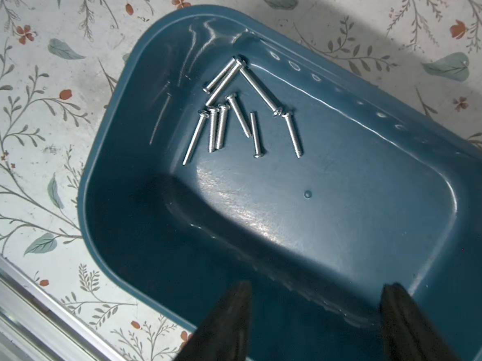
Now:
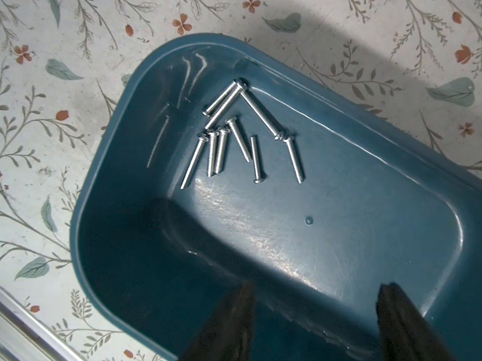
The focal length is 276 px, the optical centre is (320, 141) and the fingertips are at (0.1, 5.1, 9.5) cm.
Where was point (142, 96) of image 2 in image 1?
[143, 73]
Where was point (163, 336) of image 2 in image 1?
[173, 304]
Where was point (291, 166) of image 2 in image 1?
[290, 141]
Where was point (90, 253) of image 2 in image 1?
[97, 228]
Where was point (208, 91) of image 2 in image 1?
[207, 69]
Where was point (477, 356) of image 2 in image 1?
[465, 324]
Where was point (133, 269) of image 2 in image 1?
[139, 241]
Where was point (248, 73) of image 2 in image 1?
[247, 50]
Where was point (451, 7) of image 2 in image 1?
out of view
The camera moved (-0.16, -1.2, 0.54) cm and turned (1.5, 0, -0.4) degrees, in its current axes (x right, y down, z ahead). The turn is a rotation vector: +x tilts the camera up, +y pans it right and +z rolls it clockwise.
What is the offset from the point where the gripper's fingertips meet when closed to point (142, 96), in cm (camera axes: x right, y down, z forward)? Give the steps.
Match in image 1: (143, 73)
Lens distortion: small, but non-square pixels can throw off triangulation
Depth ≈ 15.4 cm
Right of the camera ≈ -10.0 cm
Down from the camera ≈ -2.3 cm
Offset = (right, down, depth) - fingertips = (-10.0, -2.3, 15.4) - (0.1, 5.1, 9.5) = (-10.1, -7.4, 5.9) cm
If I closed now, would that point be between the fingertips? no
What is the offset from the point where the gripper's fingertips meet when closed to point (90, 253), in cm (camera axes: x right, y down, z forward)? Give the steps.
Match in image 1: (97, 228)
Lens distortion: small, but non-square pixels can throw off triangulation
Depth ≈ 16.0 cm
Right of the camera ≈ -13.4 cm
Down from the camera ≈ 6.1 cm
Offset = (right, down, depth) - fingertips = (-13.4, 6.1, 16.0) - (0.1, 5.1, 9.5) = (-13.5, 1.0, 6.5) cm
If I closed now, would that point be between the fingertips? no
